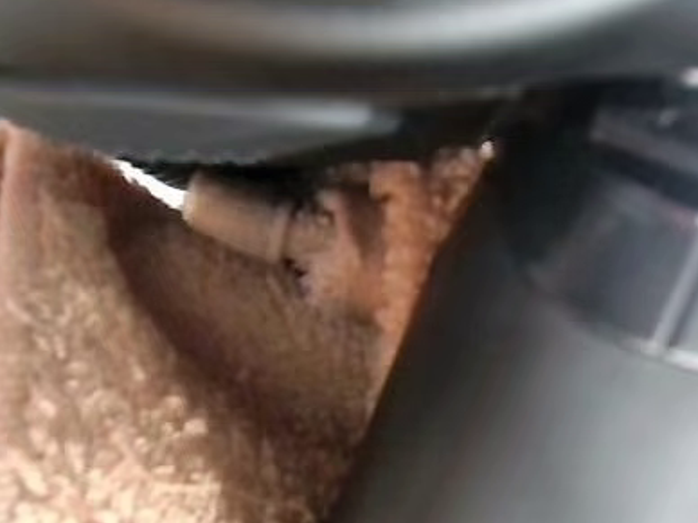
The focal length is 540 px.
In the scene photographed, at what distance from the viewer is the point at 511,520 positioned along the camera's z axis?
0.058 meters

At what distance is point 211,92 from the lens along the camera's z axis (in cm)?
5.6

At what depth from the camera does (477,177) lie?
0.069 m

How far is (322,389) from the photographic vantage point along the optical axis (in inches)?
3.00

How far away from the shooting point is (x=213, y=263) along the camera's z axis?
3.01 inches

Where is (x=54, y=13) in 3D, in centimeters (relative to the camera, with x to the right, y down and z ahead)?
(-2.6, -2.1, 5.1)

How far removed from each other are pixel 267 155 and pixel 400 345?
29 millimetres

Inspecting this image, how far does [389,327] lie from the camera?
76mm

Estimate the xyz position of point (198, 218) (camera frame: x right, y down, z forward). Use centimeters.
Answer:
(-2.0, -0.6, 7.5)

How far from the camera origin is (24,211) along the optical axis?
0.233 feet

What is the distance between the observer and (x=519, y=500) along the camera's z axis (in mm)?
58

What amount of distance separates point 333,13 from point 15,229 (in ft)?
0.162

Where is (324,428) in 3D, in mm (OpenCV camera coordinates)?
(-4, 24, 76)

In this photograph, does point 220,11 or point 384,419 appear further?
point 384,419

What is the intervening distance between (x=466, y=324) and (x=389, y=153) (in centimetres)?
2.2

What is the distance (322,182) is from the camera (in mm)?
76

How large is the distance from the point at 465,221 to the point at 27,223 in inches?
2.16
